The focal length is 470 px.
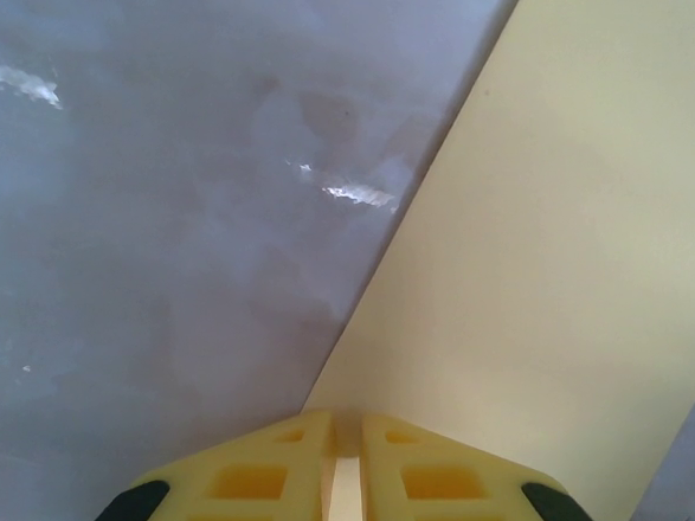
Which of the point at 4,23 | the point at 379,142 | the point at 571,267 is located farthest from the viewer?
the point at 571,267

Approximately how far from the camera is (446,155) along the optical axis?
0.083 meters

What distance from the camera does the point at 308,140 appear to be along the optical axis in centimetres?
7.5

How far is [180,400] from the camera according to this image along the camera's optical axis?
0.081m

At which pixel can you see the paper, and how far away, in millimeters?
(562, 274), 99 millimeters

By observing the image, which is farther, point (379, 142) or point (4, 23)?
point (379, 142)

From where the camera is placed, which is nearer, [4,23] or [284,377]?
[4,23]

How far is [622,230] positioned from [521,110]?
38 mm

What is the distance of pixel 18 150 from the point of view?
63 mm

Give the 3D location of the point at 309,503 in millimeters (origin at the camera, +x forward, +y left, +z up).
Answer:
(59, 5, -31)

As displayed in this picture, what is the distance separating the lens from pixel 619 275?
10.4 centimetres

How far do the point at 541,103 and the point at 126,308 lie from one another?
0.081 m

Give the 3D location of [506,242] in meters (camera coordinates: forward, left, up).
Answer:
(0.092, -0.031, 0.004)

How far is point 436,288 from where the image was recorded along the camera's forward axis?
9.0cm

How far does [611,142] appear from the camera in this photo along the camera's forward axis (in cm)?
9.3

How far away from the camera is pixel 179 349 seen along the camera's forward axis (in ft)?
0.256

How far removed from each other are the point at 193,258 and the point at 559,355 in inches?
3.22

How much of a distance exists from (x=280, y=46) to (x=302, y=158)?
0.055 ft
